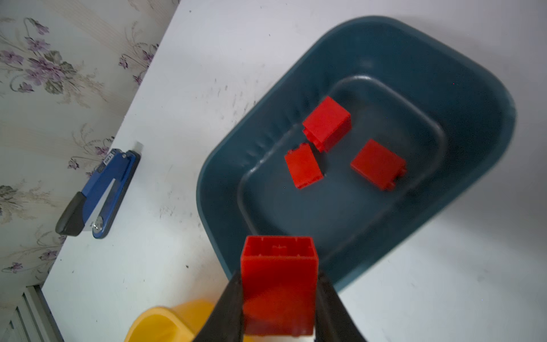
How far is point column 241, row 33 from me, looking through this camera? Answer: Maybe 32.1 cm.
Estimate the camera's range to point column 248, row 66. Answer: It's roughly 30.0 cm from the lens.
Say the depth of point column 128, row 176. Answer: Roughly 34.2 cm.
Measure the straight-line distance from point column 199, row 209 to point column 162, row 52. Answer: Approximately 36.9 cm.
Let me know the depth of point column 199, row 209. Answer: 19.5 cm.
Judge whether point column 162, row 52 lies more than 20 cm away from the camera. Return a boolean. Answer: True
